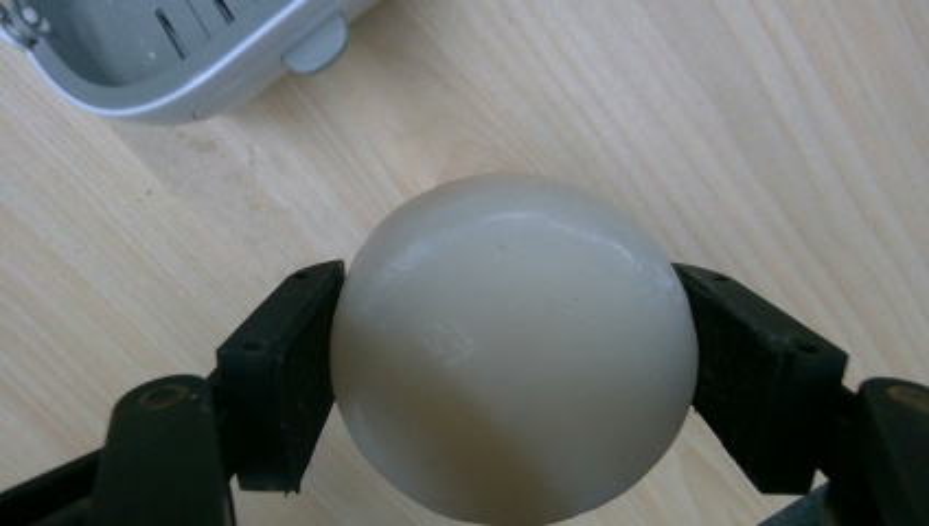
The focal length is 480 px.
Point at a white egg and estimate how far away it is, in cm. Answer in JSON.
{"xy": [513, 338], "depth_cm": 7.6}
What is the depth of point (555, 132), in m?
0.180
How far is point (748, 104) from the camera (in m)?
0.180
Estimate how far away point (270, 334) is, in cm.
7.0
